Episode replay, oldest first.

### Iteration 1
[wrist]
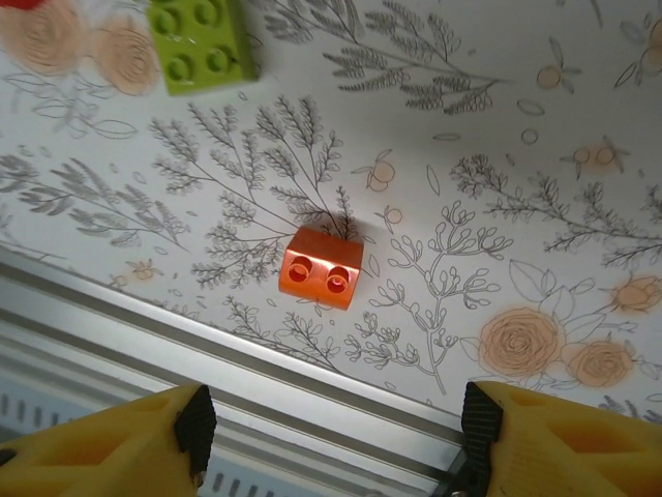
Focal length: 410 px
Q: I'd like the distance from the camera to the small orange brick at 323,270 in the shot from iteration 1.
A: ~163 mm
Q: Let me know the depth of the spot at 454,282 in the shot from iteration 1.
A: ~189 mm

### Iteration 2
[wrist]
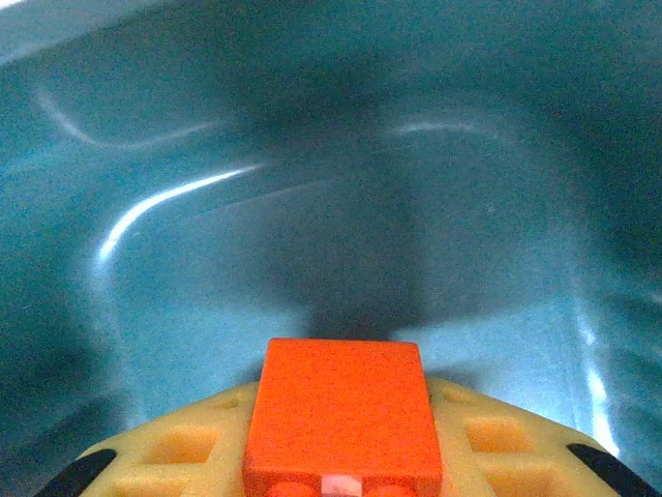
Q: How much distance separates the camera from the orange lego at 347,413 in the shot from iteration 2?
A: ~69 mm

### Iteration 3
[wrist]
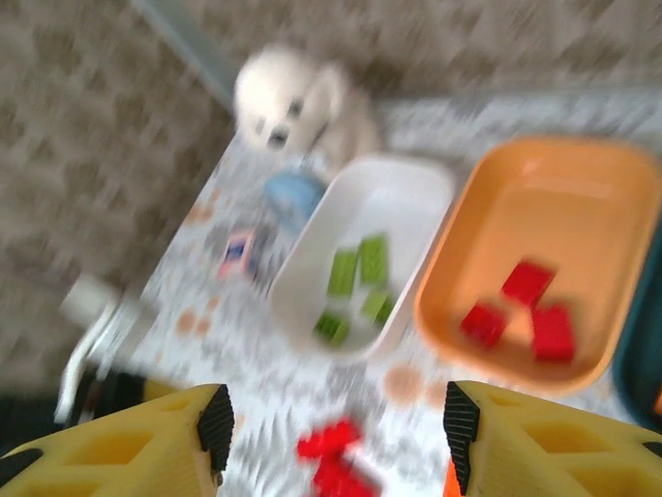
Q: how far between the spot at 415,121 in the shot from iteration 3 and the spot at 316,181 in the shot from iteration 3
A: ~188 mm
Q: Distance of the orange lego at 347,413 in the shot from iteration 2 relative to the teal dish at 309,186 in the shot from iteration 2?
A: ~55 mm
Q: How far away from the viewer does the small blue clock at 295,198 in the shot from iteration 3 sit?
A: ~509 mm
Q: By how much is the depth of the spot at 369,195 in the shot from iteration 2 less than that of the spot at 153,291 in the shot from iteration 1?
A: 108 mm
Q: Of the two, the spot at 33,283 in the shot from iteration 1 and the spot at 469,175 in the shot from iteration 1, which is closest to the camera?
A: the spot at 469,175 in the shot from iteration 1
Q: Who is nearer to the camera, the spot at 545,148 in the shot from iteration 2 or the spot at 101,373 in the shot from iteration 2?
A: the spot at 545,148 in the shot from iteration 2
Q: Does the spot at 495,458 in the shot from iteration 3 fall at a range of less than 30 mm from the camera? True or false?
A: false
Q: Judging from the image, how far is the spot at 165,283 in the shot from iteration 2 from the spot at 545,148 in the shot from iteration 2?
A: ~102 mm
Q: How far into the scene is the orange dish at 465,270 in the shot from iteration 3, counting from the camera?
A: ~441 mm
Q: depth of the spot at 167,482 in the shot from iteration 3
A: ~60 mm
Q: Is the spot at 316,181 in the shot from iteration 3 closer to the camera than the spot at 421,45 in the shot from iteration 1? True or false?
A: false
